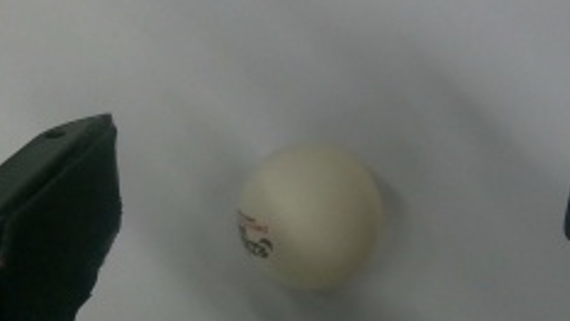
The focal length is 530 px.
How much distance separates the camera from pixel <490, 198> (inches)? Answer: 7.0
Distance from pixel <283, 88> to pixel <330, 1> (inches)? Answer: 1.5
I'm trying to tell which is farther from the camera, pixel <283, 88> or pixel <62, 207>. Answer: pixel <283, 88>
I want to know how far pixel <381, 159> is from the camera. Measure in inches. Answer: 7.0
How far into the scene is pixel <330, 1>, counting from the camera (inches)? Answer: 7.4
